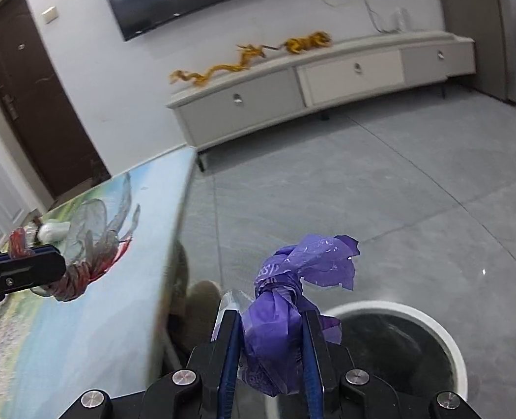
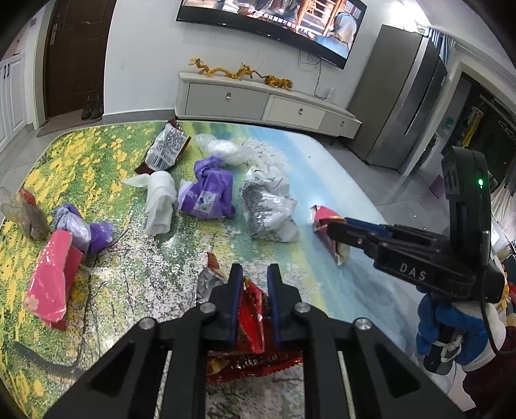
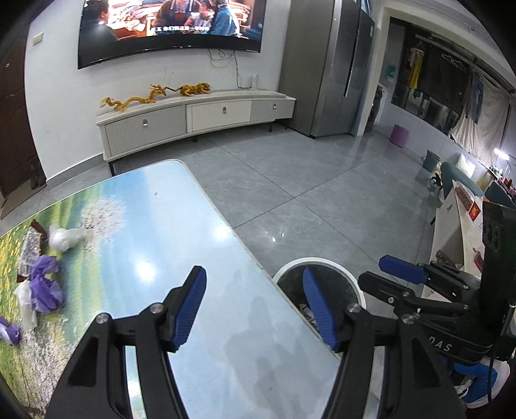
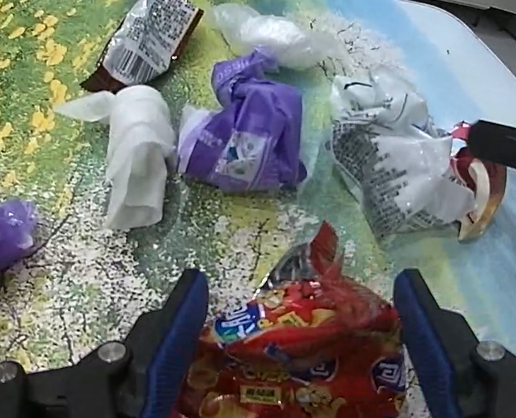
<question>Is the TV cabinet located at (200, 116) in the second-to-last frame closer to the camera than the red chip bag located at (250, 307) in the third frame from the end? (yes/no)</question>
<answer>No.</answer>
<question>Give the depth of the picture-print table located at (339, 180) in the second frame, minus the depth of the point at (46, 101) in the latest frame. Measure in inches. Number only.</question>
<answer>5.8</answer>
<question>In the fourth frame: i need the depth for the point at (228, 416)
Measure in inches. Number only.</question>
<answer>4.0</answer>
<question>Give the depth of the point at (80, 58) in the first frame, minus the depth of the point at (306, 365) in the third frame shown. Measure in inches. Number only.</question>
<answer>48.5</answer>
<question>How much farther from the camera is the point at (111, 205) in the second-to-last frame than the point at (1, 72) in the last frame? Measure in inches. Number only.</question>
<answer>2.6</answer>
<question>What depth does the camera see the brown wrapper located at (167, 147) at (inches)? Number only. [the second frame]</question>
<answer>8.8</answer>
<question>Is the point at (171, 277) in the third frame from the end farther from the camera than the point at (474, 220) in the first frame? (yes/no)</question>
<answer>No.</answer>
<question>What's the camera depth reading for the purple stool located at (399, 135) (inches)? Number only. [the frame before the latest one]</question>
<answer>100.4</answer>
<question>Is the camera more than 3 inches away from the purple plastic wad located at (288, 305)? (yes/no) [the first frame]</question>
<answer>Yes.</answer>
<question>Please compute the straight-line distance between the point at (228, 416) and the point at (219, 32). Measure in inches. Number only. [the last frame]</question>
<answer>9.5</answer>
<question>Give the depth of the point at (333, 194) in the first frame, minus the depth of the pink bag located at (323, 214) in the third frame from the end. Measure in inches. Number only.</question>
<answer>33.7</answer>
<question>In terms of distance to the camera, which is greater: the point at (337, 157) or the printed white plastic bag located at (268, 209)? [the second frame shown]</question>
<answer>point at (337, 157)</answer>
